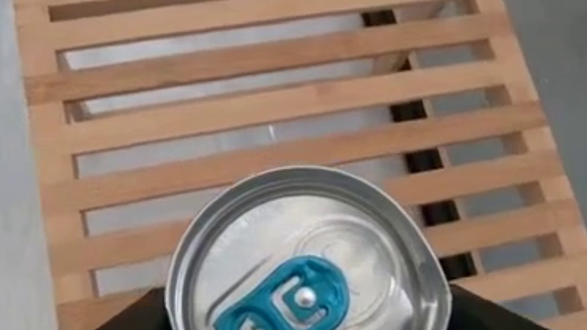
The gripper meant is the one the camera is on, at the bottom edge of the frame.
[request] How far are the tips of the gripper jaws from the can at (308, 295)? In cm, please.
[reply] 1.7 cm
